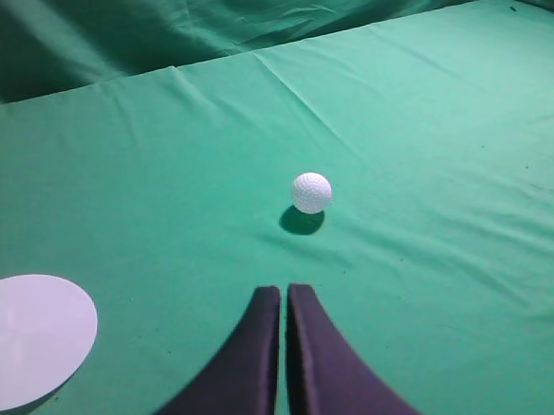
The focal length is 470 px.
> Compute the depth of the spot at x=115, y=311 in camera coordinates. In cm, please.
38.4 centimetres.
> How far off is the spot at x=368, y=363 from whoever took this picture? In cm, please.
34.5 centimetres.
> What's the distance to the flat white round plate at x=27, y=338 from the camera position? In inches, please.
14.2 inches.
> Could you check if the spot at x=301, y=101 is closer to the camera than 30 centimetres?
Nope.
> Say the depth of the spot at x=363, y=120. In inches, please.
23.4 inches.
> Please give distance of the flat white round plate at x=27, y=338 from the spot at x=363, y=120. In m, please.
0.435 metres.
